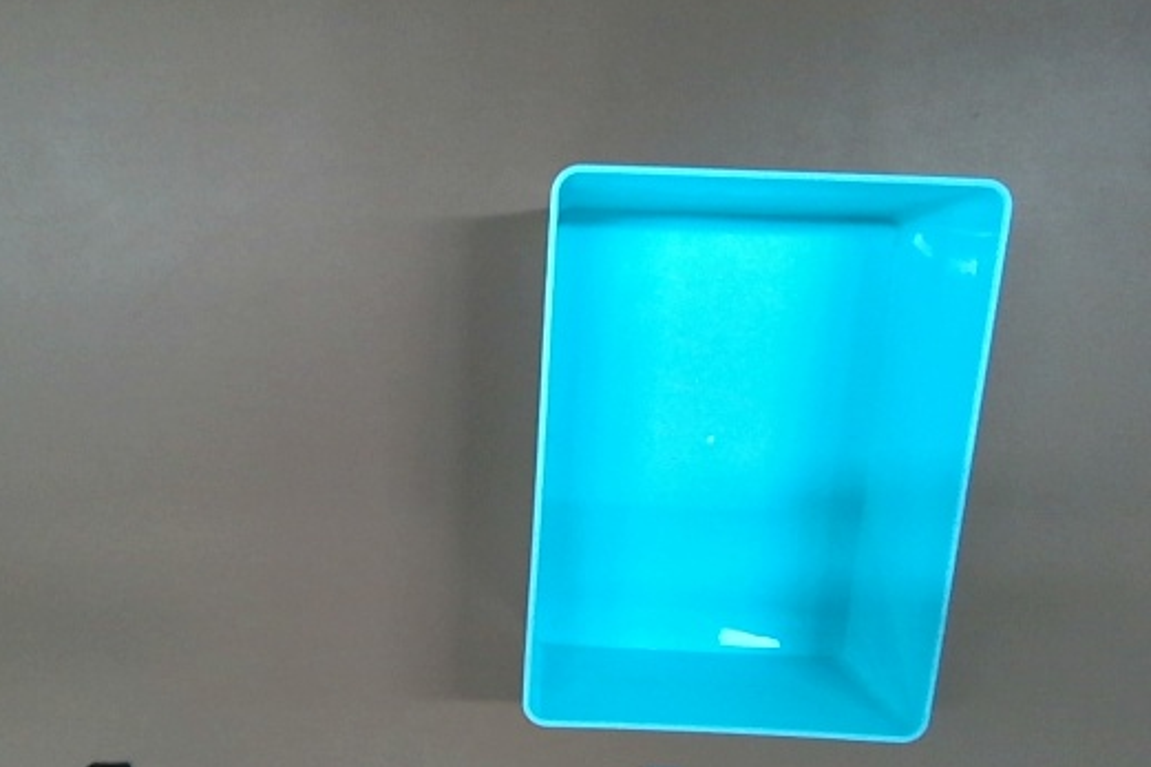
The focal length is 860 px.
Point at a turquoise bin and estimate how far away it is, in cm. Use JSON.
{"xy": [765, 339], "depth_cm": 55.8}
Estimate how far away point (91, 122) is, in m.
0.547
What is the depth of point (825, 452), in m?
0.572
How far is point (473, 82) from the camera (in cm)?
53.3
